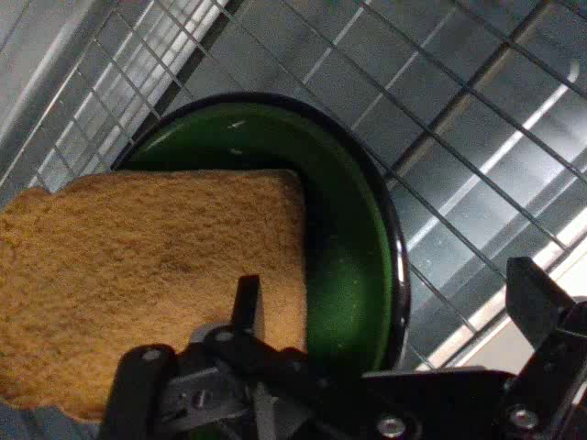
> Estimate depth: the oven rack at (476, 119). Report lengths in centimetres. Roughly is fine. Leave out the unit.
26
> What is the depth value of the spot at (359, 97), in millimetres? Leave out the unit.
296
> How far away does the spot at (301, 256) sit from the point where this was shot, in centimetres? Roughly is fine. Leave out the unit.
24
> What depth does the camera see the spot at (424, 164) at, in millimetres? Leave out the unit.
273
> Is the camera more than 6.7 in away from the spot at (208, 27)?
Yes
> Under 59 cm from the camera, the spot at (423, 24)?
Yes
